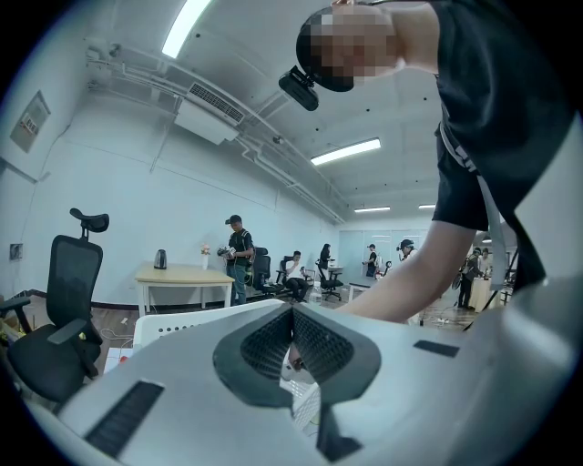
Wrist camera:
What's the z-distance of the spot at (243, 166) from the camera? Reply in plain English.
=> The camera is 9.1 feet from the spot at (243, 166).
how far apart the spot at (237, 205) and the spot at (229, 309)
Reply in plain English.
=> About 8.8 feet.
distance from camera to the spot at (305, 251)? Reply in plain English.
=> Depth: 14.5 feet.
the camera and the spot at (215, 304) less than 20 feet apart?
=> yes
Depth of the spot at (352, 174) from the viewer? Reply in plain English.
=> The depth is 12.6 feet.
